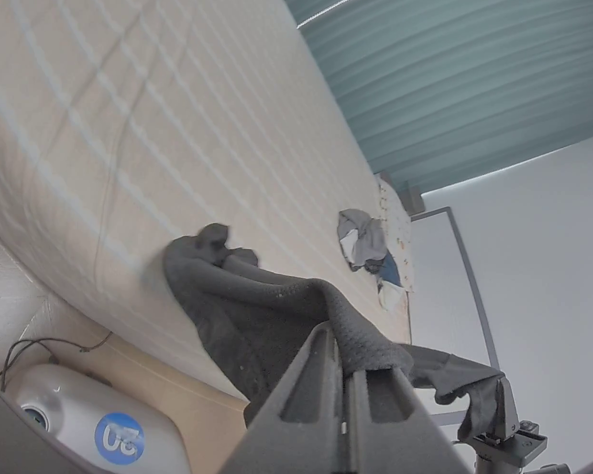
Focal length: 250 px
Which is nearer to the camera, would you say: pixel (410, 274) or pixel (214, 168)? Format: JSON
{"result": "pixel (214, 168)"}
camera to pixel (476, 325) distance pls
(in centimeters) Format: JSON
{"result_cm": 107}
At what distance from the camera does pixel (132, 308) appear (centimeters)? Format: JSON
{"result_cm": 32}
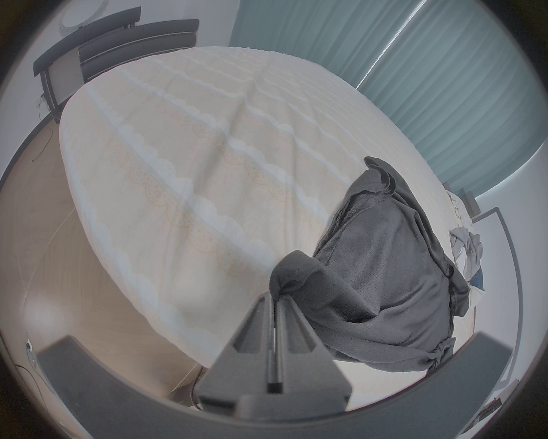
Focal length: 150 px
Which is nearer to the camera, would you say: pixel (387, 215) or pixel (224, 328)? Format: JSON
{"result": "pixel (224, 328)"}
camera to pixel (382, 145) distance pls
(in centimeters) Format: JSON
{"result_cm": 33}
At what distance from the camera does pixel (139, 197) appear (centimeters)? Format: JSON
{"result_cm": 9}
